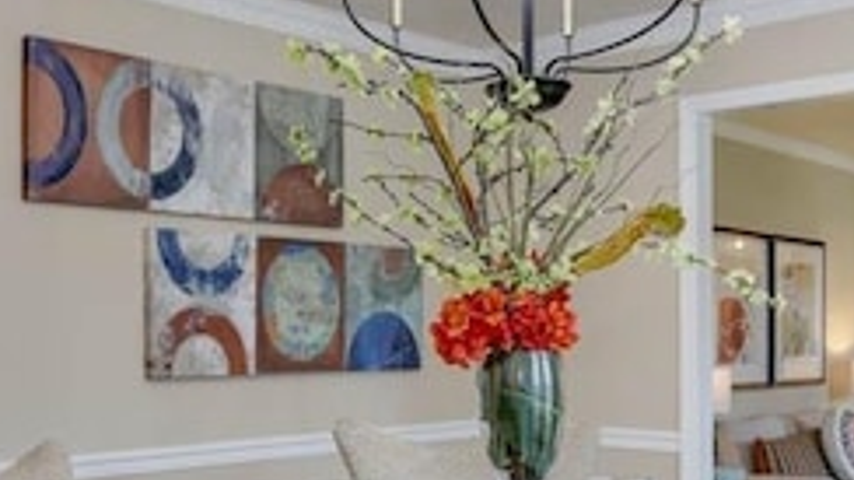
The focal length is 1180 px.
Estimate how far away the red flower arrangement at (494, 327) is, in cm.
202.5
